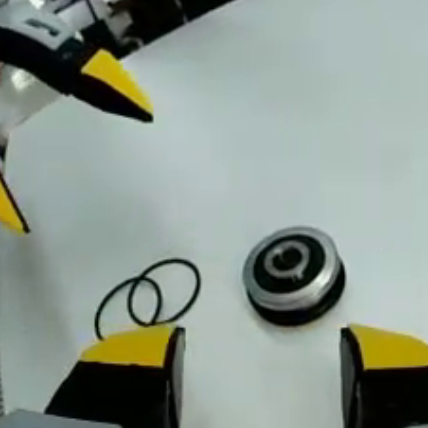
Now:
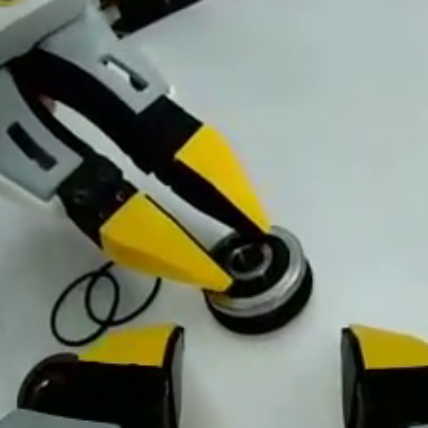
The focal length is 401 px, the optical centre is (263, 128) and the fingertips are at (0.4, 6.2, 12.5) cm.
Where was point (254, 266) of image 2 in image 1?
[293, 265]
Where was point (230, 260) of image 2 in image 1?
[270, 259]
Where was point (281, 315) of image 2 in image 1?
[314, 311]
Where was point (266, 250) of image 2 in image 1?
[304, 251]
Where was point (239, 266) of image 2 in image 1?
[279, 265]
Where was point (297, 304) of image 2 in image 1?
[329, 301]
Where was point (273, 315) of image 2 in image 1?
[308, 310]
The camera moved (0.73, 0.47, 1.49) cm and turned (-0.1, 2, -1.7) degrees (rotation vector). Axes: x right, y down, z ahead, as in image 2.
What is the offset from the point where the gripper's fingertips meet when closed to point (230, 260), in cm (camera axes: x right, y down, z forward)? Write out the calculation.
Same point in image 1: (270, 259)
Lens distortion: too large to triangulate
Depth ~ 14.7 cm
Right of the camera ~ -1.3 cm
Down from the camera ~ 5.0 cm
Offset = (right, down, depth) - fingertips = (-1.3, 5.0, 14.7) - (0.4, 6.2, 12.5) = (-1.7, -1.2, 2.2) cm
Between the fingers? no
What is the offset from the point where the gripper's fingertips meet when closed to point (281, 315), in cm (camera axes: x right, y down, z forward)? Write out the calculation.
Same point in image 1: (314, 311)
Lens distortion: too large to triangulate
Depth ~ 13.4 cm
Right of the camera ~ 0.6 cm
Down from the camera ~ 6.8 cm
Offset = (right, down, depth) - fingertips = (0.6, 6.8, 13.4) - (0.4, 6.2, 12.5) = (0.2, 0.6, 0.9) cm
Between the fingers? maybe
